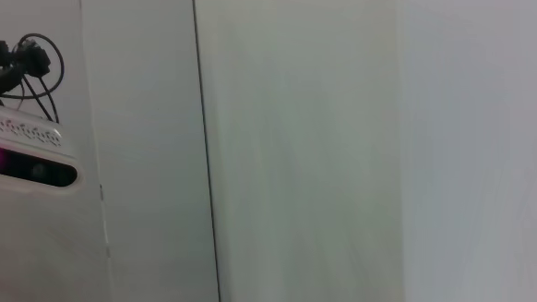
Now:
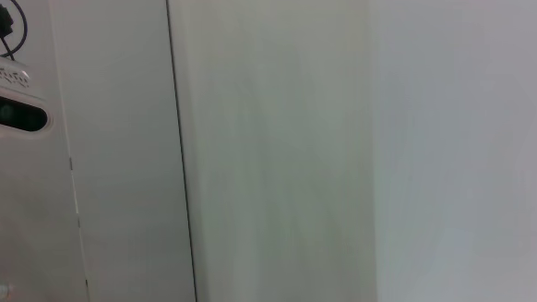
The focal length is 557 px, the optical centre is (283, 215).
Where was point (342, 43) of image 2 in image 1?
[367, 78]
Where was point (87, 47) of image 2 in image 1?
[118, 81]
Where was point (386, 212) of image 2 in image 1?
[412, 248]
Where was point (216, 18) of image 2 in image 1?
[243, 53]
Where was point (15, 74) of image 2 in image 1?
[47, 133]
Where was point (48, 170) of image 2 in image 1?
[79, 200]
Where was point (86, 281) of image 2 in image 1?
out of view
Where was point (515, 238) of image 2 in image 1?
out of view
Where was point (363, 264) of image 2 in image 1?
[390, 298]
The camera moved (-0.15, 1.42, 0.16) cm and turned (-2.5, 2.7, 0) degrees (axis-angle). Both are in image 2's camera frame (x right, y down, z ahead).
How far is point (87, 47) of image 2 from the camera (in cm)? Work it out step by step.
Match in image 1: (118, 81)
Lens distortion: small
Without the rotation = (118, 81) rotated by (2.5, -2.7, 0) degrees = (87, 53)
Parallax in y = 53 - 47 = 6 px, too small to triangulate
Depth: about 146.0 cm
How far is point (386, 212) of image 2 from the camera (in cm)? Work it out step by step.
Match in image 1: (412, 248)
Lens distortion: small
Without the rotation = (412, 248) rotated by (2.5, -2.7, 0) degrees = (384, 223)
Parallax in y = 223 - 212 = 11 px
Pixels from centre = 223 - 215 = 8 px
Depth = (focal length * move down - pixels from centre * move ahead) / parallax = (557 * 1.42 - 8 * 0.16) / 11 = (790.94 - 1.28) / 11 = 789.66 / 11 = 71.8 cm
